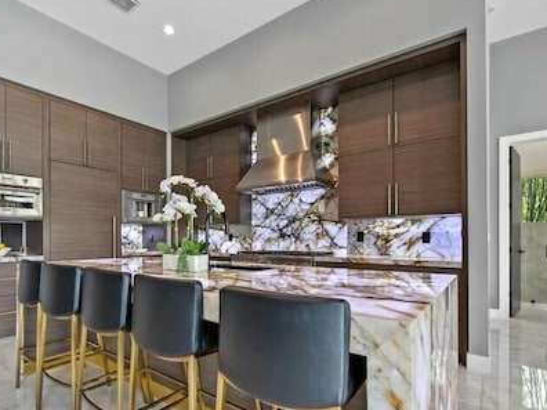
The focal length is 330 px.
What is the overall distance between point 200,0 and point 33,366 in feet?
12.3

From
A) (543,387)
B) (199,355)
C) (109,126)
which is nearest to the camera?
(199,355)

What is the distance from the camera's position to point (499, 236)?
4536 mm

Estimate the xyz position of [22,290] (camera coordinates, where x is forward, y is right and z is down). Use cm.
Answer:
(203, -172, 59)

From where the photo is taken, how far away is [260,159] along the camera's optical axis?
436 centimetres

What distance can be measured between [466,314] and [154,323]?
2505mm

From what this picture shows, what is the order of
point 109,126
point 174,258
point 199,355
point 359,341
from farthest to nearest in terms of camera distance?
point 109,126
point 174,258
point 199,355
point 359,341

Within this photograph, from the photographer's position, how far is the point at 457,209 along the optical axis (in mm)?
3006

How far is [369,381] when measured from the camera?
33.9 inches

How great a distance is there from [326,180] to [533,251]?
4.41 m

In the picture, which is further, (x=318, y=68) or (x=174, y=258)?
(x=318, y=68)

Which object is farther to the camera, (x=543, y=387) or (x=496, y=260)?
(x=496, y=260)

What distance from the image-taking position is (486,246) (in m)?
2.70

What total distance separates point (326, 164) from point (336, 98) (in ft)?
2.42

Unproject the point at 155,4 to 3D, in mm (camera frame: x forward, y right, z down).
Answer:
(3543, -1275, -2092)

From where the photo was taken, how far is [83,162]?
379 centimetres

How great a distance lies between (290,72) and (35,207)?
122 inches

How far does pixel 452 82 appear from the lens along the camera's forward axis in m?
3.17

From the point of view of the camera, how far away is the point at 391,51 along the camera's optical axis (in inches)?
123

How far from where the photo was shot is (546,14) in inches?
170

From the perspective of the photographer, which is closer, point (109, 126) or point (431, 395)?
point (431, 395)

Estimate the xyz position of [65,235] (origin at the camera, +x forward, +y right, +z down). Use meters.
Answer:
(3.50, -2.39, 0.35)

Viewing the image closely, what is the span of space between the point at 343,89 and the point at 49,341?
3.53 metres
